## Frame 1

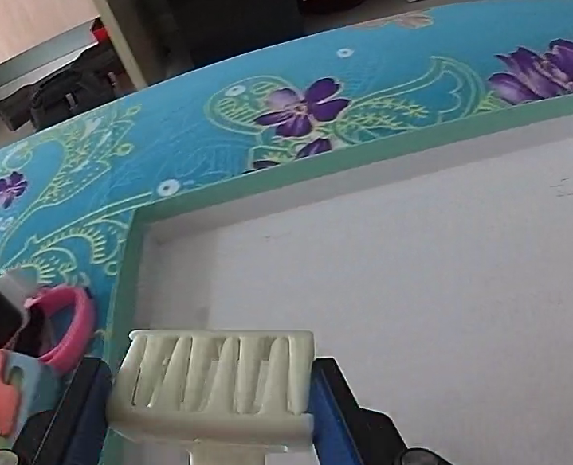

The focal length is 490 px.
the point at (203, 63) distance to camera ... 49.2 inches
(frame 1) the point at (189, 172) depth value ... 12.5 inches
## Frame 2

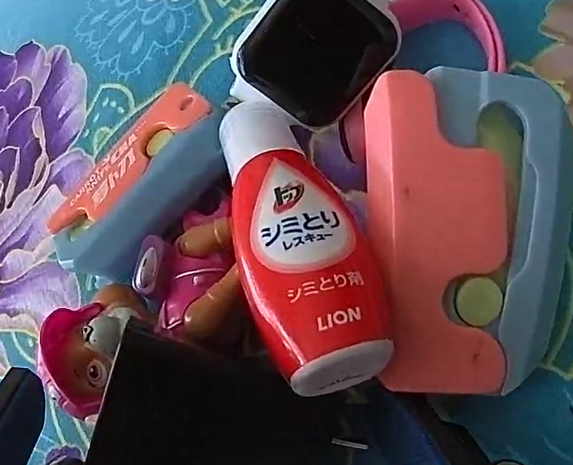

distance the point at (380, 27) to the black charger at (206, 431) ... 3.9 inches
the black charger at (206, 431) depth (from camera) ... 3.6 inches
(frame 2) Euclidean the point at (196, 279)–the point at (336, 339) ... 2.0 inches
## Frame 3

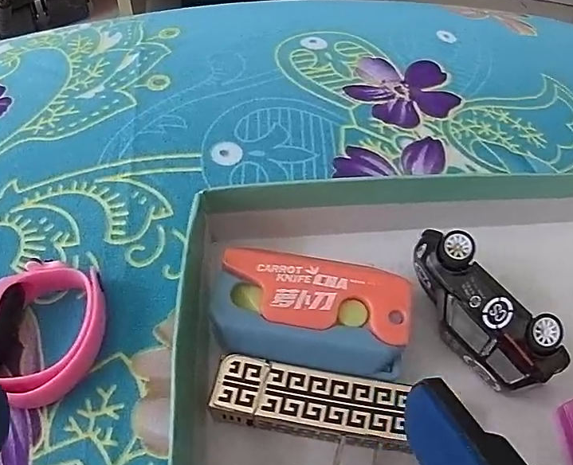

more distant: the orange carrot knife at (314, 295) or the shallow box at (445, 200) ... the shallow box
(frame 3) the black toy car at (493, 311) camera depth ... 6.1 inches
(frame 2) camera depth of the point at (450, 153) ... 3.8 inches
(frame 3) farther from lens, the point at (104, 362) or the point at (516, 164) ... the point at (516, 164)
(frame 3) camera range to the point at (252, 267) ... 6.8 inches
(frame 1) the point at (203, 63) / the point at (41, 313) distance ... 43.7 inches
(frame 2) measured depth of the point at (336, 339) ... 3.3 inches
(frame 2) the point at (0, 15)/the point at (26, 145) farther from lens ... the point at (0, 15)
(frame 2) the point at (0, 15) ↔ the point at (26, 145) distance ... 5.6 inches
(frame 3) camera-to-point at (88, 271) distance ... 7.6 inches
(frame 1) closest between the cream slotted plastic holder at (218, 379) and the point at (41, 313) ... the cream slotted plastic holder at (218, 379)
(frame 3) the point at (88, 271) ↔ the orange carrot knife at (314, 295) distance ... 3.8 inches
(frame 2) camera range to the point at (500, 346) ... 3.7 inches
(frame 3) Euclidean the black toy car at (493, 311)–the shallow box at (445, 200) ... 2.3 inches
